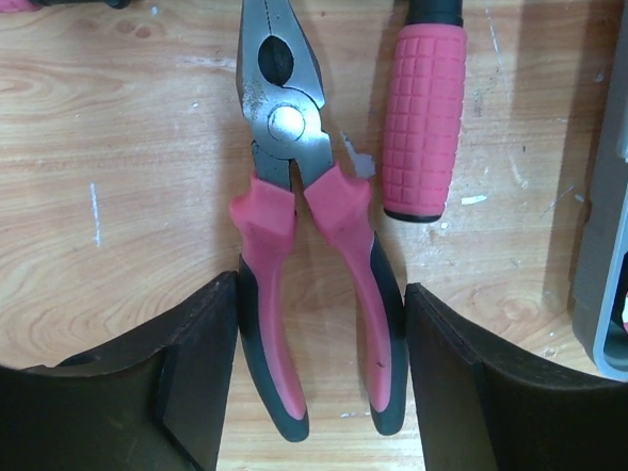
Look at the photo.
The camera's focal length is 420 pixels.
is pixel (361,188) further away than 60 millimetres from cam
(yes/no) Yes.
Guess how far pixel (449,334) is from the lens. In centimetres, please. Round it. 10
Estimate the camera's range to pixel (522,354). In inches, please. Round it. 3
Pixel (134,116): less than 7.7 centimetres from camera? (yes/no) No.
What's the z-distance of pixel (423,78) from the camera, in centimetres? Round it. 11
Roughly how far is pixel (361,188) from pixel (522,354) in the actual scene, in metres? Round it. 0.06
